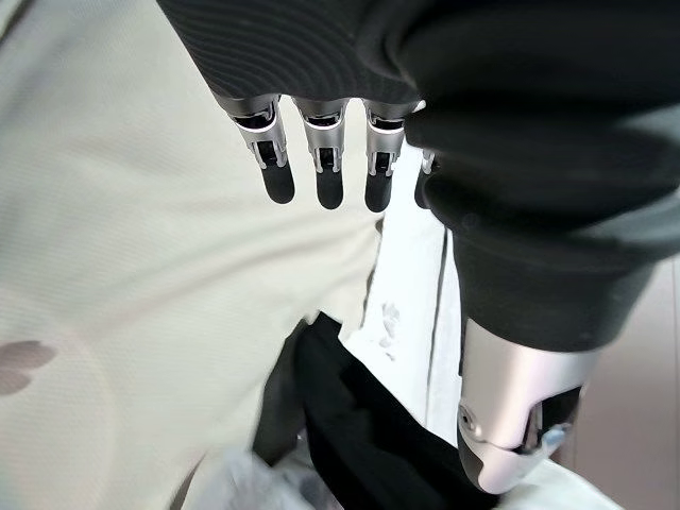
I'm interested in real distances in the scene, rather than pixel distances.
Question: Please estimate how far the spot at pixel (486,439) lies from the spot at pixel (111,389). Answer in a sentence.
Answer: Going straight from the spot at pixel (486,439) to the spot at pixel (111,389) covers 10.6 inches.

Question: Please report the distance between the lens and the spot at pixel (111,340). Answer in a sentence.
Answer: The distance between the camera and the spot at pixel (111,340) comes out to 10.0 inches.

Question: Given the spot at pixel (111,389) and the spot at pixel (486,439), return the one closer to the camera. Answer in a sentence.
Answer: Of the two, the spot at pixel (111,389) and the spot at pixel (486,439), the one nearest the camera is the spot at pixel (486,439).

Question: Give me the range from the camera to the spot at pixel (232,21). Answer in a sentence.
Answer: The spot at pixel (232,21) sits 2.5 inches from the camera.

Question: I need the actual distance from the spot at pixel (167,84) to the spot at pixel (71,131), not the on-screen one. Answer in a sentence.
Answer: The vector from the spot at pixel (167,84) to the spot at pixel (71,131) has a length of 3.4 inches.

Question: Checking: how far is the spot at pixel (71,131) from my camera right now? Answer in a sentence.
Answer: The spot at pixel (71,131) sits 10.8 inches from the camera.

